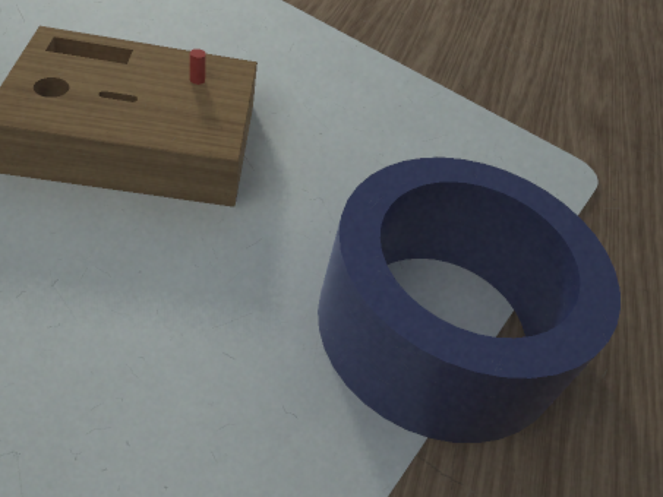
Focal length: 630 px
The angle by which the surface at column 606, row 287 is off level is 0 deg.
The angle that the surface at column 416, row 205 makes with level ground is 90 deg.
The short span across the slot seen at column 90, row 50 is 0.5 in.
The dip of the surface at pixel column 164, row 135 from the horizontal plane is 0 deg.
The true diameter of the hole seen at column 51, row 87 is 0.6 in.
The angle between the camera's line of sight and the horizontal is 47 deg.
